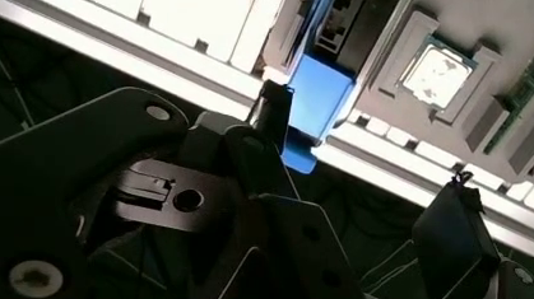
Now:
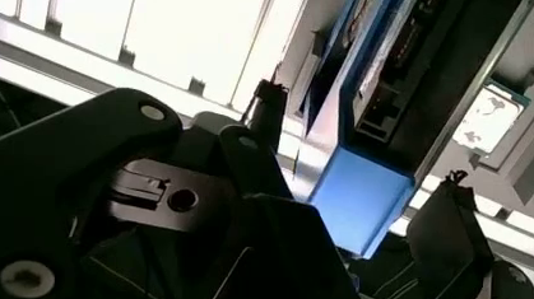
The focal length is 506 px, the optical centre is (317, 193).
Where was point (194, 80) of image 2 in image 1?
[199, 41]
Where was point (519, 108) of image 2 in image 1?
[468, 70]
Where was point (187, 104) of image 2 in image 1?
[193, 61]
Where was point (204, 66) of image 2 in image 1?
[208, 27]
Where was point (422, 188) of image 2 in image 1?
[389, 141]
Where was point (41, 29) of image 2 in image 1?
out of view
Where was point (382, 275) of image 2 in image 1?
[369, 262]
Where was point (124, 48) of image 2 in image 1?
[141, 10]
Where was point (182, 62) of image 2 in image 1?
[190, 23]
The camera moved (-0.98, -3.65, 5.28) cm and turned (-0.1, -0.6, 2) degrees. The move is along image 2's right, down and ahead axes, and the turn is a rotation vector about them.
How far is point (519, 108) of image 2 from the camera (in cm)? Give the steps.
Same point in image 1: (468, 70)
Lens distortion: small
Corrected for the turn = (468, 70) rotated by (0.1, 0.6, -2) degrees = (469, 63)
Parallax in x = 469 - 519 = -50 px
Pixels from centre = 469 - 317 = 152 px
Depth = (focal length * move right - pixels from centre * move ahead) / parallax = (506 * (-0.98) - 152 * 5.28) / (-50) = (-495.88 - 802.56) / (-50) = -1298.44 / (-50) = 26.0 cm
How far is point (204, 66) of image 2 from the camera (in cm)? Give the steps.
Same point in image 1: (208, 27)
Lens distortion: small
Corrected for the turn = (208, 27) rotated by (0.1, 0.6, -2) degrees = (208, 30)
Parallax in y = 30 - 66 = -36 px
Pixels from centre = 30 - 193 = -163 px
Depth = (focal length * move down - pixels from centre * move ahead) / parallax = (506 * (-3.65) - (-163) * 5.28) / (-36) = (-1846.9 - (-860.64)) / (-36) = -986.26 / (-36) = 27.4 cm
